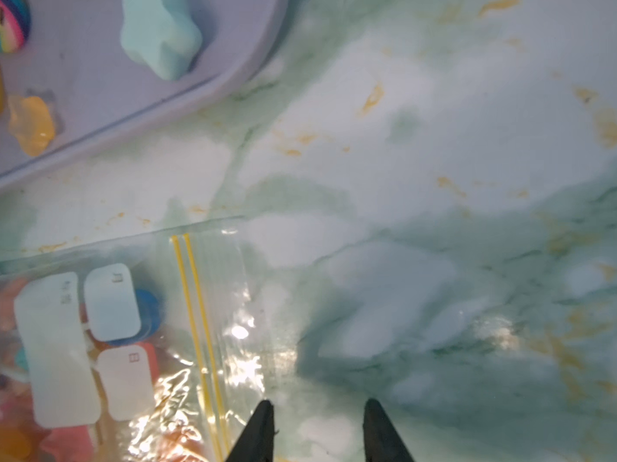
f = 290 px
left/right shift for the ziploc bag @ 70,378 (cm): 9.5 to the left
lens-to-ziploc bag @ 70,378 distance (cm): 11.4
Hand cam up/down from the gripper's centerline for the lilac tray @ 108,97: up
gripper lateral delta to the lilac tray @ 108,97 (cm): 7.7 to the left
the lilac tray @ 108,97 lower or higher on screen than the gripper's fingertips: higher
